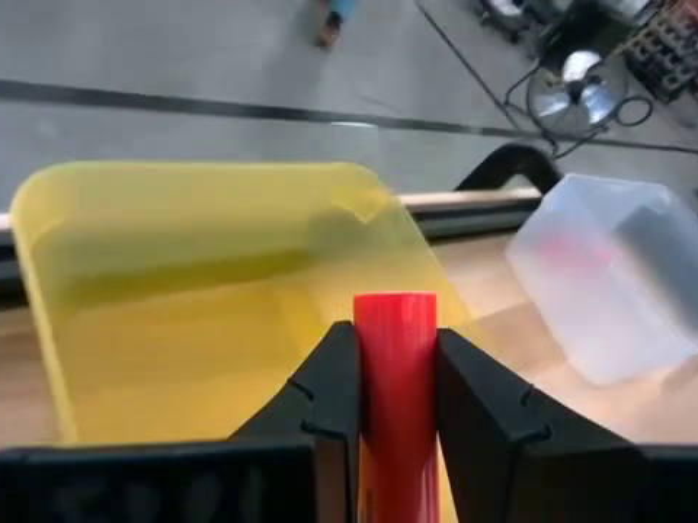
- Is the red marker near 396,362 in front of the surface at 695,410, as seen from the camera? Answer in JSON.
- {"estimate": true}
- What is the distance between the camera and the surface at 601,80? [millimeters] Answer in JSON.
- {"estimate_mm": 2664}
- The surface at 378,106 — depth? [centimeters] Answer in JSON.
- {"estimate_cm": 210.1}
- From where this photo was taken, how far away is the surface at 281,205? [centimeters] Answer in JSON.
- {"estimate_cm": 18.0}
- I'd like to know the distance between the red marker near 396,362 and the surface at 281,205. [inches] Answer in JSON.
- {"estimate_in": 4.0}
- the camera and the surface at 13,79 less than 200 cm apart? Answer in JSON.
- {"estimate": true}
